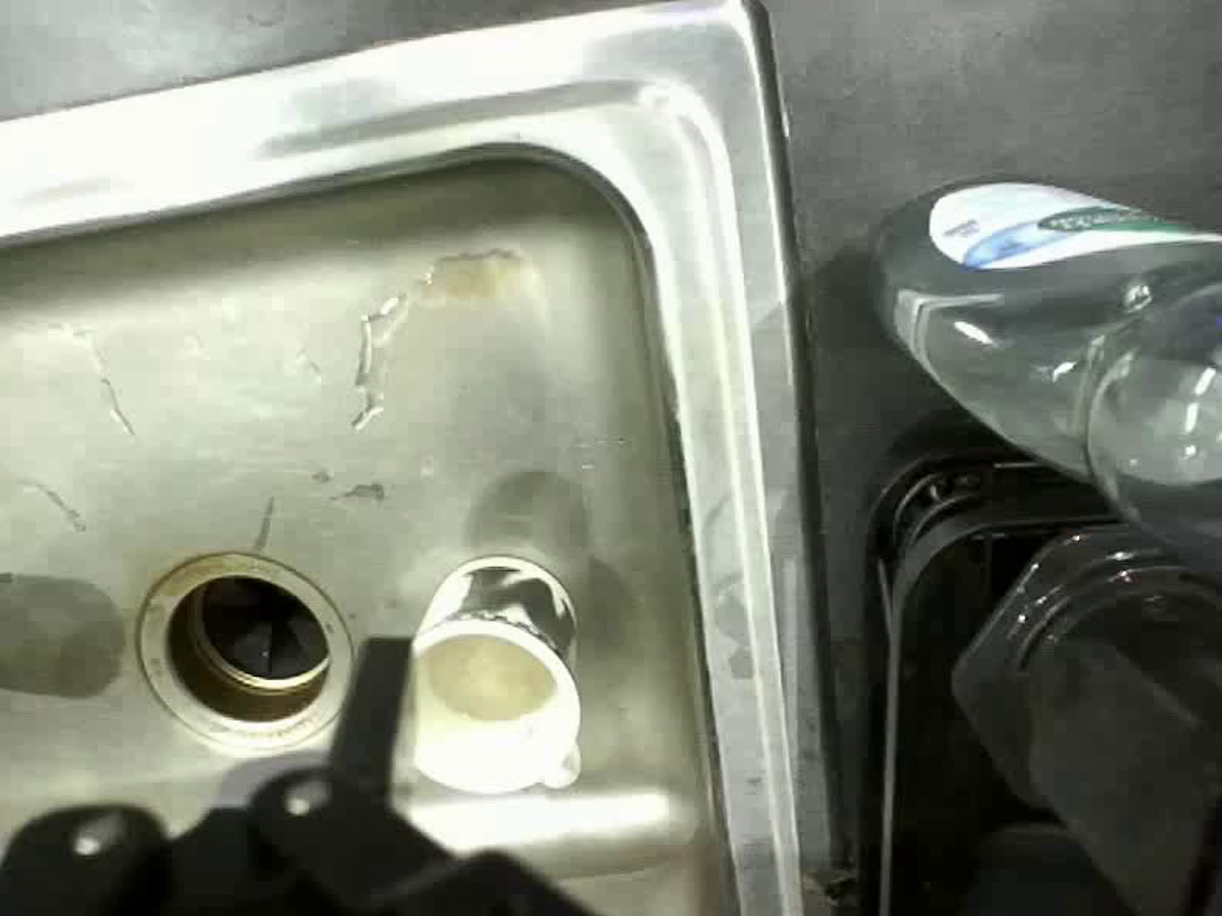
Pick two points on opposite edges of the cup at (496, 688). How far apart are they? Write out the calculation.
Physical span: about 10.8 cm
Endpoints: (496, 558), (496, 794)
Apparent span = 794 - 558 = 236 px
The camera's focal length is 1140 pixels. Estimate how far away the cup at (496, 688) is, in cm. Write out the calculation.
Depth = focal length * physical span / apparent span = 1140 * 10.8 / 236 = 52.2 cm
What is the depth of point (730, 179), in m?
0.35
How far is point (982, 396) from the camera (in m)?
0.27
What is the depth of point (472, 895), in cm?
9.2
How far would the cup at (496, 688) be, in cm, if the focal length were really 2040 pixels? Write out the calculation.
Depth = focal length * physical span / apparent span = 2040 * 10.8 / 236 = 93.4 cm
